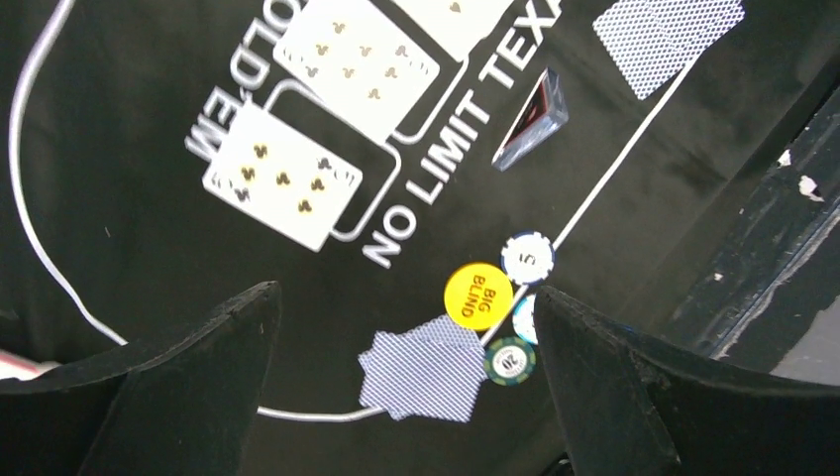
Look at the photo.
the yellow button breadth (mm): 50
the yellow button seen at (479, 290) to the chip seen at (511, 356) dist (mm): 62
